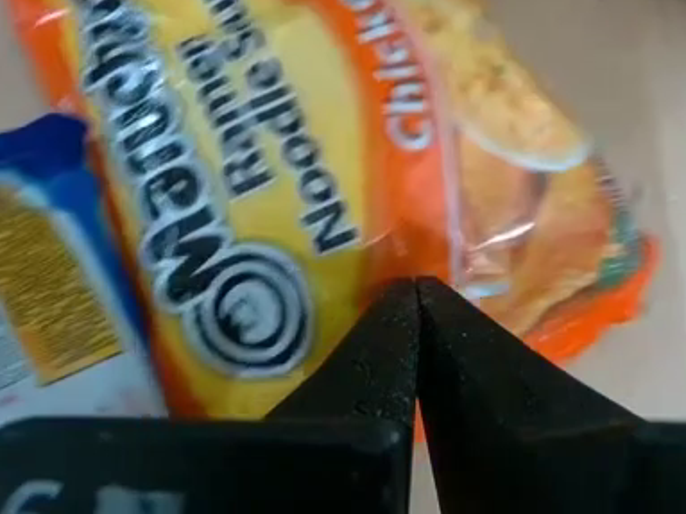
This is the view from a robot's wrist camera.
Aligning with the orange chicken noodle packet. Lateral correction? Vertical correction, in centimeters? No need to be exact.
Answer:
1 centimeter left, 3 centimeters up
